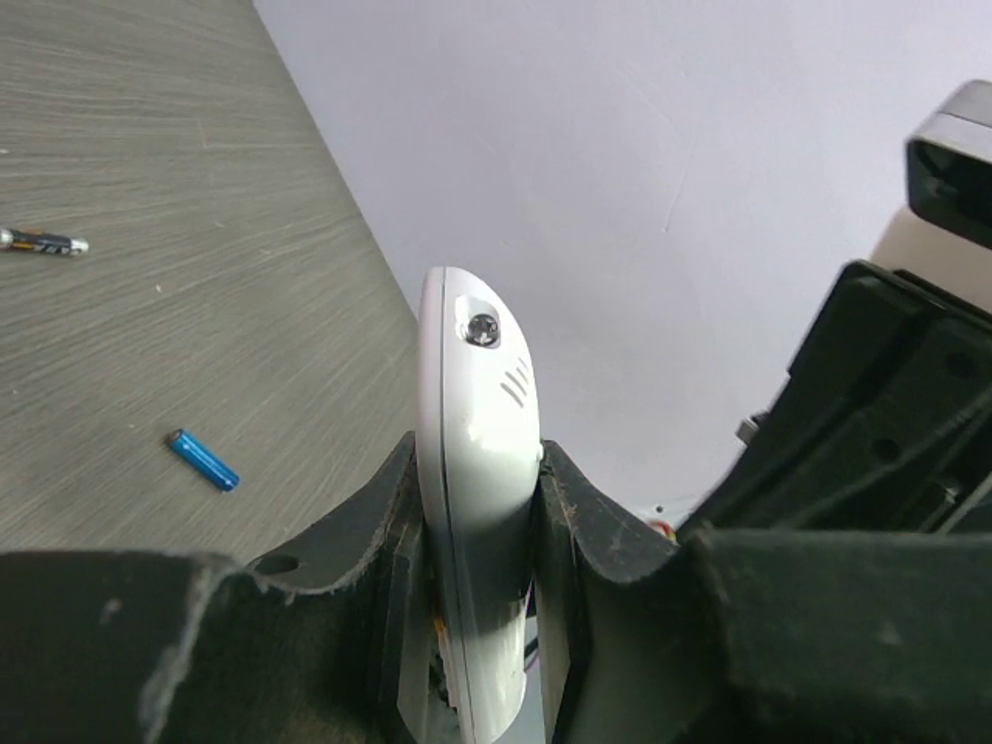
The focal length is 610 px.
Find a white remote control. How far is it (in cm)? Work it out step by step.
Pixel: (473, 366)
Edge pixels: (423, 505), (530, 505)
Size in the image = 530 - 423 = 107 px
Physical size ~ 1.9 cm
Distance = focal length * physical size / size in the image = 610 * 1.9 / 107 = 10.8 cm
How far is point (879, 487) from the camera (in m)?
0.193
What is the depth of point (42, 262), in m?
0.276
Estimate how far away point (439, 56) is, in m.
0.651
